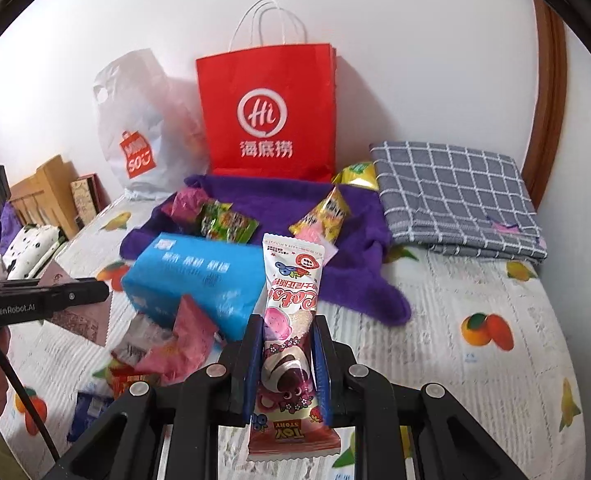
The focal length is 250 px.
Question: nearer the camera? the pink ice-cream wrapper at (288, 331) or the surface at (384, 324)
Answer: The pink ice-cream wrapper at (288, 331)

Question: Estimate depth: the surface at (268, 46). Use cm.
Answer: 30.5 cm

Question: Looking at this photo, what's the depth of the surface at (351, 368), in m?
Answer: 0.078 m

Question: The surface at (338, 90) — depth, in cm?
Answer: 42.4 cm

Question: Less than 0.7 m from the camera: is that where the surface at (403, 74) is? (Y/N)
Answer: Y

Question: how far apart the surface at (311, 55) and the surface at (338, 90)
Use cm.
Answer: 13.3 cm

